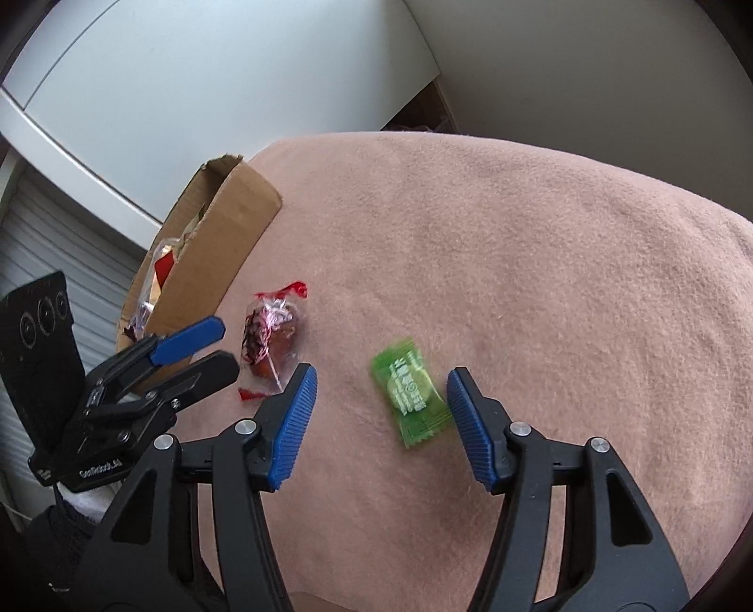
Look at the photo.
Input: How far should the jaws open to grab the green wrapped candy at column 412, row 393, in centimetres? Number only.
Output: 2.2
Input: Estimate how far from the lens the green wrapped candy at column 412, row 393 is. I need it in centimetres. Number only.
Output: 12.2
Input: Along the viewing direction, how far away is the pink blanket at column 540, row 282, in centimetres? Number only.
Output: 11.6
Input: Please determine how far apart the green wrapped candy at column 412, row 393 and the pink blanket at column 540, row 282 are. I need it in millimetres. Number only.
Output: 77
